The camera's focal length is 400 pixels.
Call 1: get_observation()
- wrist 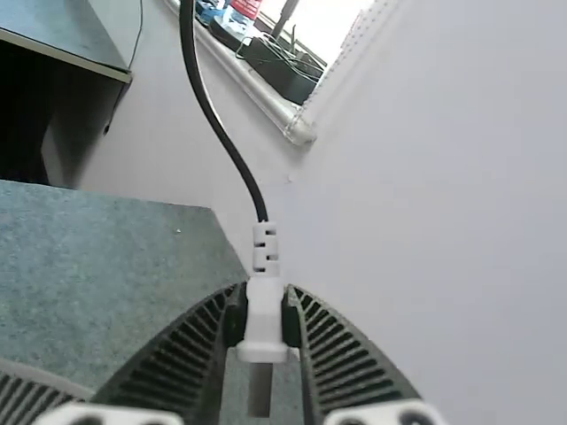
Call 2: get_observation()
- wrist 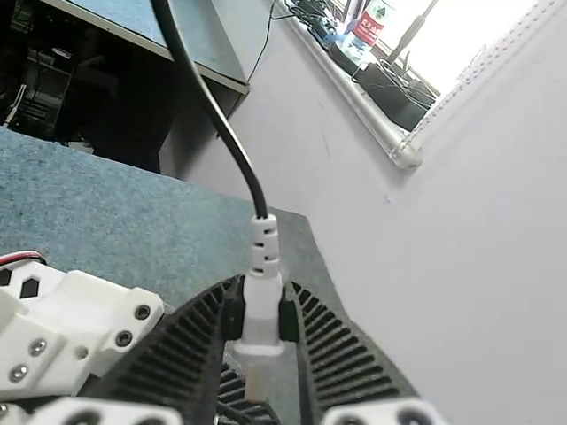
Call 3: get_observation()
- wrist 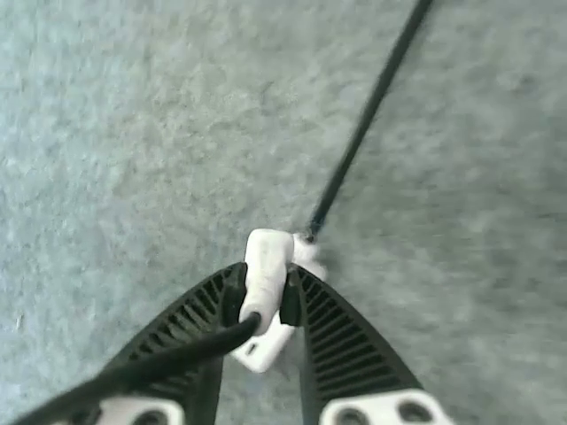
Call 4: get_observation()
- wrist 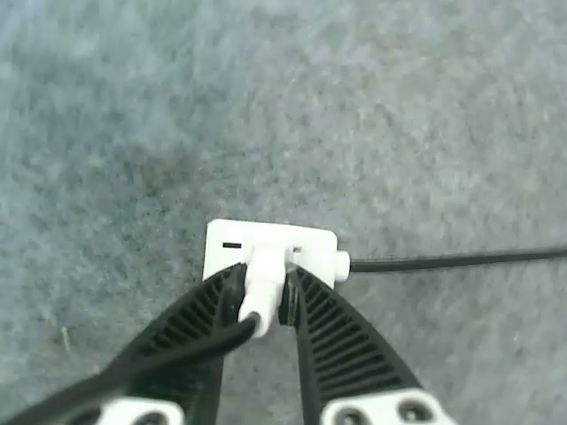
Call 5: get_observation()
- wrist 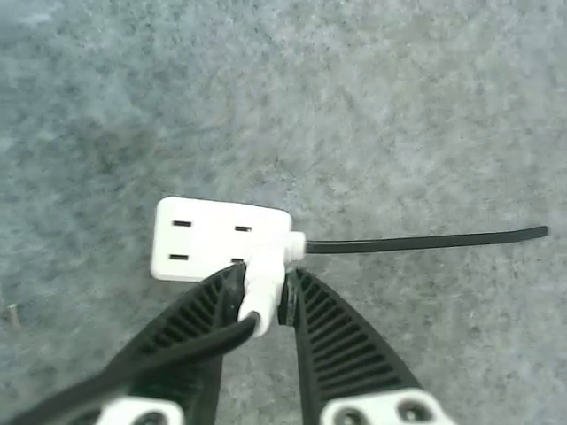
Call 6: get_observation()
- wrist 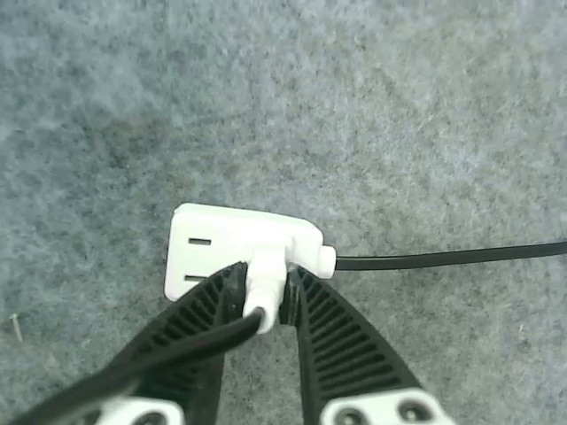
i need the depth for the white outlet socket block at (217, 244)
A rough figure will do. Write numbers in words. Five inches
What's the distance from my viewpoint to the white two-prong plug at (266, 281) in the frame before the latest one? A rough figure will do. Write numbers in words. Five inches
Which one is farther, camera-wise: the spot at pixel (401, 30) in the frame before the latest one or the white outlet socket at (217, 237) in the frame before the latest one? The spot at pixel (401, 30) in the frame before the latest one
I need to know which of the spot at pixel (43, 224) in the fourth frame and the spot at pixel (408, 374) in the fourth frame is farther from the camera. The spot at pixel (43, 224) in the fourth frame
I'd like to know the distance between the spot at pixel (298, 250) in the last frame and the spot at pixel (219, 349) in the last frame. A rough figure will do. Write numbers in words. Two inches
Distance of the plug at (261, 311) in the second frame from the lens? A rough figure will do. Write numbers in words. Five inches
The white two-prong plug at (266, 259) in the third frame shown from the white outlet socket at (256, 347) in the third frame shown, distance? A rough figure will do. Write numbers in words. Two inches
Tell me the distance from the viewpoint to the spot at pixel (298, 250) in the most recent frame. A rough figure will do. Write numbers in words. Six inches
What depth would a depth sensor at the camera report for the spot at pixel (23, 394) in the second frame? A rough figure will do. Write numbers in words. Five inches
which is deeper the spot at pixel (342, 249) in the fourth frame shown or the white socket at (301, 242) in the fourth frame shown The spot at pixel (342, 249) in the fourth frame shown
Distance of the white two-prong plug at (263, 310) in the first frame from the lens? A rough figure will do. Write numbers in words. Five inches
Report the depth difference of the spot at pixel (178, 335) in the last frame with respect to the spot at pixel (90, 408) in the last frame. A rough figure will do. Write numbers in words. One inch
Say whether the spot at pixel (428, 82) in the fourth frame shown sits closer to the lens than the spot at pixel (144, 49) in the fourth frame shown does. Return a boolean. False
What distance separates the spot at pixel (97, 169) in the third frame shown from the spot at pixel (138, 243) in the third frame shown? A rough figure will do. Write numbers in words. Two inches
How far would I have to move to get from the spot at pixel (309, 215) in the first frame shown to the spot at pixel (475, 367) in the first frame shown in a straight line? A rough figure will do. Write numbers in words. Twelve inches
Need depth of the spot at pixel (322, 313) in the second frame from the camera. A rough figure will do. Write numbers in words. Four inches
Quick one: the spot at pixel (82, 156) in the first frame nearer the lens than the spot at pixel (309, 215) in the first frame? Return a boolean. False
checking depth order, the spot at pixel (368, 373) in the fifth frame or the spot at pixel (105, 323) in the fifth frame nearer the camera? The spot at pixel (368, 373) in the fifth frame
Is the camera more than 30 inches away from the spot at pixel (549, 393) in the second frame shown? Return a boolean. False
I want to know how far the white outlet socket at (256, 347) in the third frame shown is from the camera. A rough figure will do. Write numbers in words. Seven inches
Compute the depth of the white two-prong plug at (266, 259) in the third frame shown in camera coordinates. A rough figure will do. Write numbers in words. Five inches
